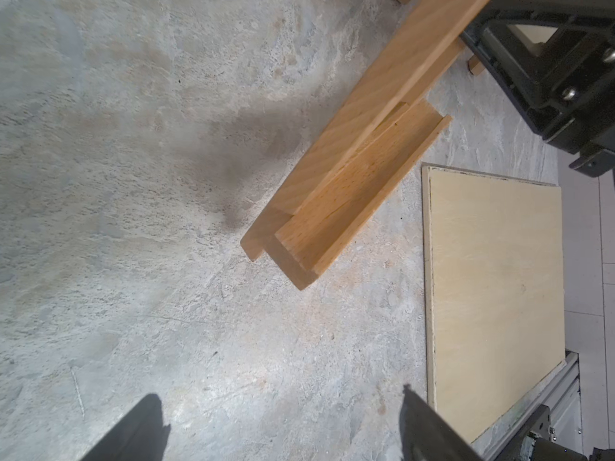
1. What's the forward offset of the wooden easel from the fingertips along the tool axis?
roughly 6.8 centimeters
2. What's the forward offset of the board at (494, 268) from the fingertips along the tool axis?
roughly 27.8 centimeters
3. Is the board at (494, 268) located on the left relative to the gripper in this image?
no
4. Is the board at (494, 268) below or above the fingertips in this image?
above
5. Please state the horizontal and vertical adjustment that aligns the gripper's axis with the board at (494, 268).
27.6 centimeters right; 14.4 centimeters down
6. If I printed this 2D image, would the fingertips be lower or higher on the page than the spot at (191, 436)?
higher
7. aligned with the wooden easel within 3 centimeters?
no
